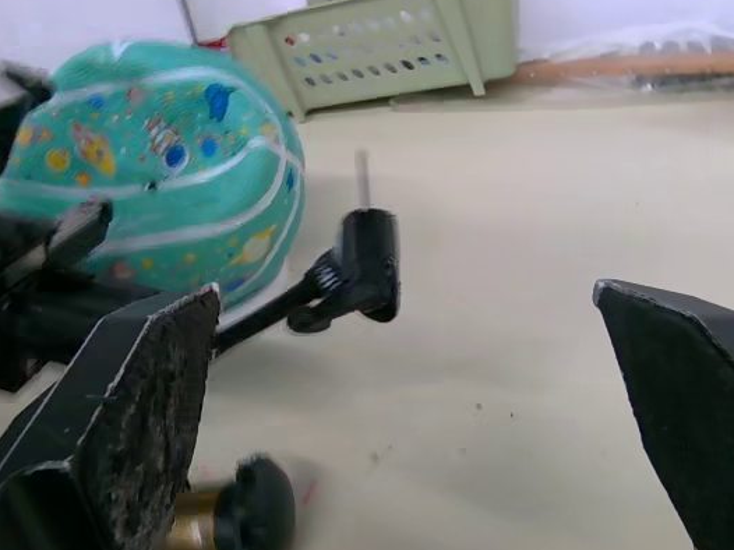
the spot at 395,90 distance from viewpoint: 545 millimetres
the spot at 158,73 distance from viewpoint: 279 millimetres
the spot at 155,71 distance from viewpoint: 280 millimetres
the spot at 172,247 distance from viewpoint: 261 millimetres
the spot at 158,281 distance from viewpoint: 267 millimetres
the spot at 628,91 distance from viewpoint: 482 millimetres
